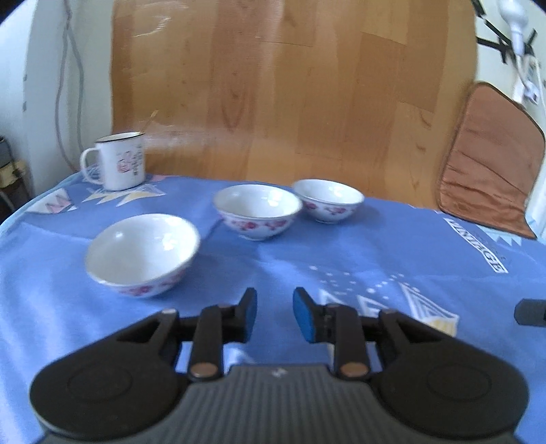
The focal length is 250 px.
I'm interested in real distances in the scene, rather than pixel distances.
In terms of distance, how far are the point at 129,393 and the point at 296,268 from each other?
0.190m

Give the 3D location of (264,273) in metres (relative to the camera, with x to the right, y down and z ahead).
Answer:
(-0.013, 0.035, 0.220)

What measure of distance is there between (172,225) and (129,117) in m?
0.399

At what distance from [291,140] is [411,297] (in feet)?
1.169

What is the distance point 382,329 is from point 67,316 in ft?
0.699

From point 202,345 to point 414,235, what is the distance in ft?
1.095

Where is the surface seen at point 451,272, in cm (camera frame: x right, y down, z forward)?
(20.2, 4.5, 24.7)

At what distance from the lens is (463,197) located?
0.460 metres

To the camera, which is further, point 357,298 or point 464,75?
point 464,75

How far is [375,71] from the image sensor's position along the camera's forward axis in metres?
0.377

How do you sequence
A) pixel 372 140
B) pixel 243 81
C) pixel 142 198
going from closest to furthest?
pixel 142 198
pixel 243 81
pixel 372 140

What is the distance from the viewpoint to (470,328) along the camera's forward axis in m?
0.171

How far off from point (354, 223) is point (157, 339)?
0.295m

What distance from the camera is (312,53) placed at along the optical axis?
0.369m

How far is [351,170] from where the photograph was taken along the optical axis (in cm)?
47.0

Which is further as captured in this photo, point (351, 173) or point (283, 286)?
point (351, 173)

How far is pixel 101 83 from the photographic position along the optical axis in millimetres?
382

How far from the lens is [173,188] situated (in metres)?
0.365

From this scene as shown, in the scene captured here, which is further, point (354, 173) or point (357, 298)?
point (354, 173)

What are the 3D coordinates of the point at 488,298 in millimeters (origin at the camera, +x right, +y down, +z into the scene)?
(235, 73, 206)

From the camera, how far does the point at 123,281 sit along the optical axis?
0.170 metres

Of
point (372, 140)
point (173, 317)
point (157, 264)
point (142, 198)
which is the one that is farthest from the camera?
point (372, 140)

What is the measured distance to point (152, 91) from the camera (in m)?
0.404
